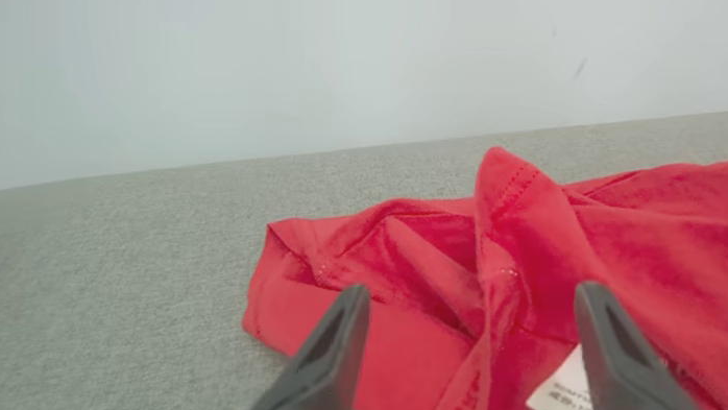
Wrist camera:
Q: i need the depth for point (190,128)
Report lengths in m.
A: Approximately 0.532 meters.
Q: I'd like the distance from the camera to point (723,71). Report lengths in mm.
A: Roughly 521 millimeters from the viewpoint.
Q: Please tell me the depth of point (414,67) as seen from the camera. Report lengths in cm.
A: Depth: 51.4 centimeters.
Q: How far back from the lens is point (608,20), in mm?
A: Point (608,20) sits about 498 millimeters away.
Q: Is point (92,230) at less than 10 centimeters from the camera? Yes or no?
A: No.
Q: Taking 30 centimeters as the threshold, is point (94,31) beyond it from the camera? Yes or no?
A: Yes.
